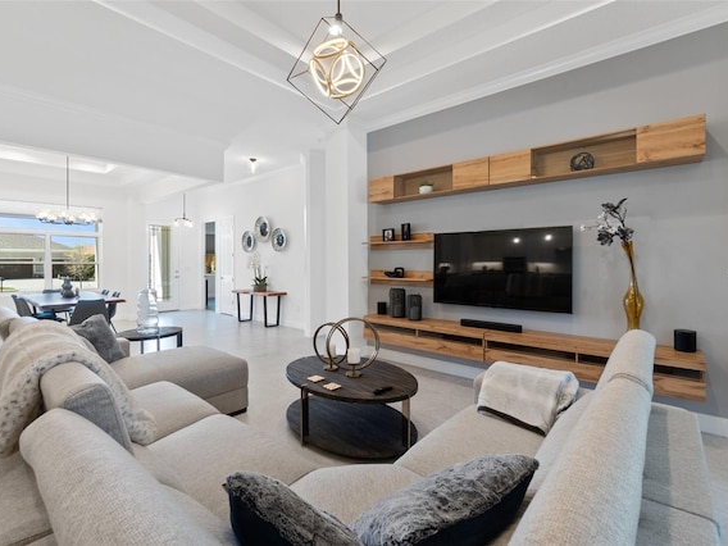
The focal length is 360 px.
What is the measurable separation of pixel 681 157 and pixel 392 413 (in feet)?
9.33

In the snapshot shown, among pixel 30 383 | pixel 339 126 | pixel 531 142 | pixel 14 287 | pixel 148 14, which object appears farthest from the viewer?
pixel 14 287

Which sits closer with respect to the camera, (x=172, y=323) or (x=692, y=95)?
(x=692, y=95)

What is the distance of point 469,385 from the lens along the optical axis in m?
3.73

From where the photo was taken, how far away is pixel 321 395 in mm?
2207

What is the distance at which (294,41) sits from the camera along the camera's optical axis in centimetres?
337

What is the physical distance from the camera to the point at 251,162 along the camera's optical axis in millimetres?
6462

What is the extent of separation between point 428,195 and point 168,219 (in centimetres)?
752

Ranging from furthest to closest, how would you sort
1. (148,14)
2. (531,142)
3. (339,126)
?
(339,126), (531,142), (148,14)

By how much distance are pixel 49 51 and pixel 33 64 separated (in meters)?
0.33

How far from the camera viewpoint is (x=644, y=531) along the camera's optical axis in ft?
2.80

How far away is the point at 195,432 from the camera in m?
1.69

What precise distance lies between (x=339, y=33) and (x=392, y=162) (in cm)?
250

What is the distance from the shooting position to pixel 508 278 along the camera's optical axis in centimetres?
357

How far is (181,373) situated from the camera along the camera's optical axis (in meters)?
2.56

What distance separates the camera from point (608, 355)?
2.86 metres

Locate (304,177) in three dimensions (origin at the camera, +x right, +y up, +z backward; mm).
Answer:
(-1065, 1700, -6454)

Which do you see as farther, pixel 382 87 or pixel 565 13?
pixel 382 87

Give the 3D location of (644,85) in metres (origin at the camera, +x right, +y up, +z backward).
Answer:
(2.31, 1.55, -3.00)

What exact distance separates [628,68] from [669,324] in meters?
2.15

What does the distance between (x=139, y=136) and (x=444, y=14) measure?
380cm

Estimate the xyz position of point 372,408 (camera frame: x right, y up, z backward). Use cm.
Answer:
(6, -107, -286)
